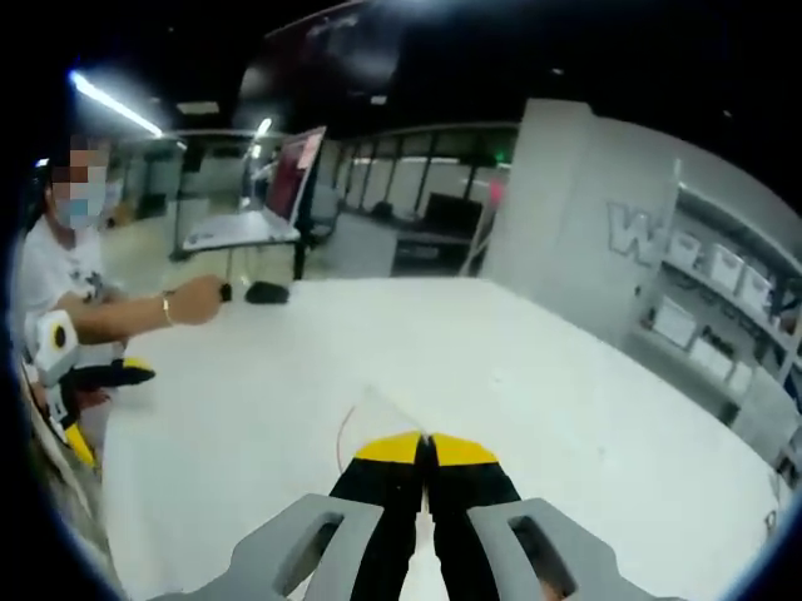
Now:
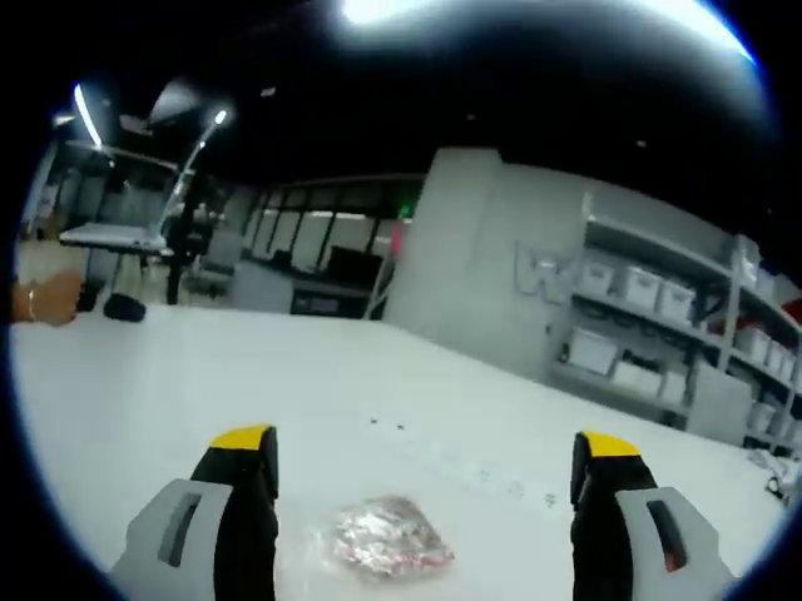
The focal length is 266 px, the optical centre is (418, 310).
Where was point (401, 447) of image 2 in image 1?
[512, 400]
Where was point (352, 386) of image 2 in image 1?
[475, 349]
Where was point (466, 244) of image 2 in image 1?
[563, 197]
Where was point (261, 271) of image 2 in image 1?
[363, 223]
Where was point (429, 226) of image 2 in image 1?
[525, 179]
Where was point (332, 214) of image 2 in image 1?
[426, 159]
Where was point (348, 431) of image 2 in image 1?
[478, 387]
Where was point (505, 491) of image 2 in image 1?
[573, 440]
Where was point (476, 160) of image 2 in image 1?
[569, 113]
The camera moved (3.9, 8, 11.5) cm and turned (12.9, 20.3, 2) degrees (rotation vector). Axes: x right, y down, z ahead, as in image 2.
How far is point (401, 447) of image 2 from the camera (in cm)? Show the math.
Match in image 1: (512, 400)
Lens distortion: too large to triangulate
Depth by eye ≈ 27.2 cm
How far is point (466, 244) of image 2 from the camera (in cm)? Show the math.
Match in image 1: (563, 197)
Lens distortion: too large to triangulate
Depth by eye ≈ 265.8 cm
